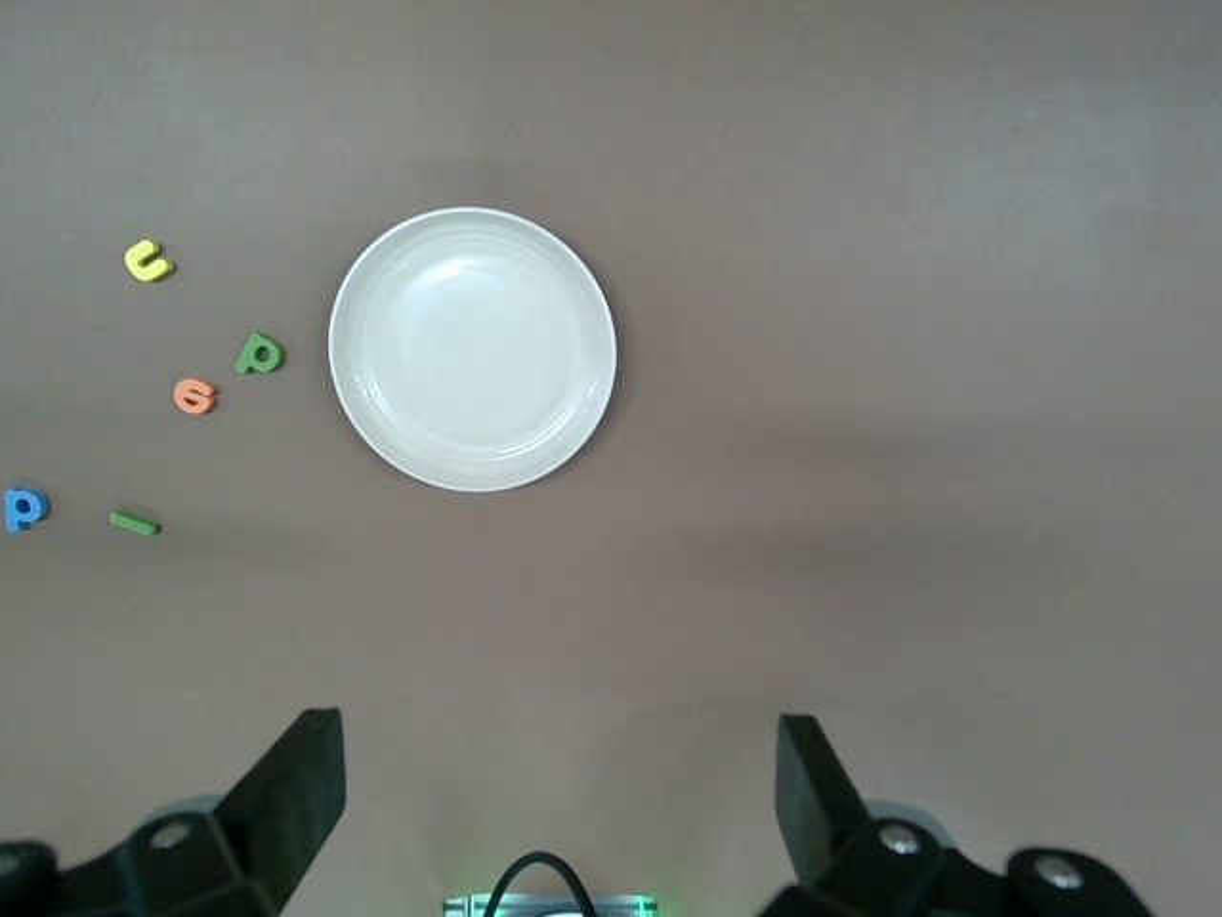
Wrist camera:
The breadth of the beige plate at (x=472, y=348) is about 201 millimeters.
